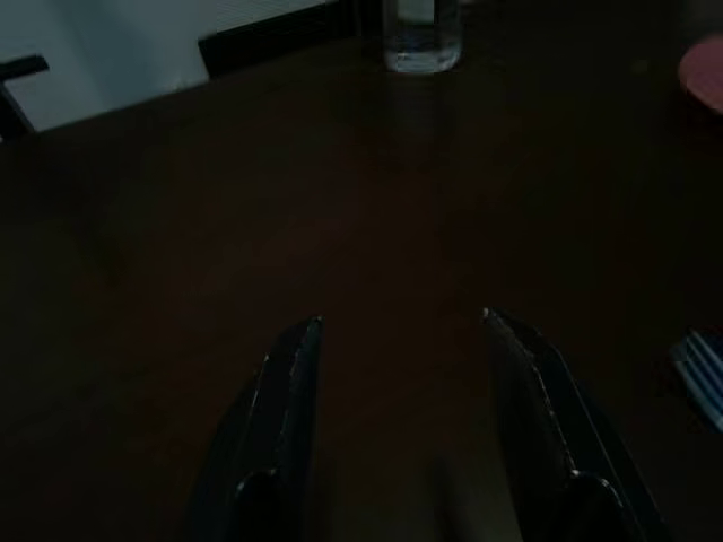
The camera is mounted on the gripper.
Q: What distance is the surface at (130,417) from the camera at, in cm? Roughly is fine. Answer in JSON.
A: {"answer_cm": 21}
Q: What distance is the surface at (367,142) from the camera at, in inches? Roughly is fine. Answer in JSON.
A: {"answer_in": 14}
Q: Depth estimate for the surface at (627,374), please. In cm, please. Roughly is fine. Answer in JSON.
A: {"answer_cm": 20}
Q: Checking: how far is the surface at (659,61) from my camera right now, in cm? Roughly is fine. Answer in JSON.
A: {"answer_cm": 39}
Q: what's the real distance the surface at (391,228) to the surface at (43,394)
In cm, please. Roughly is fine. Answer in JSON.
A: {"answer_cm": 20}
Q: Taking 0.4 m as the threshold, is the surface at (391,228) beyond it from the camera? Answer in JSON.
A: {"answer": false}
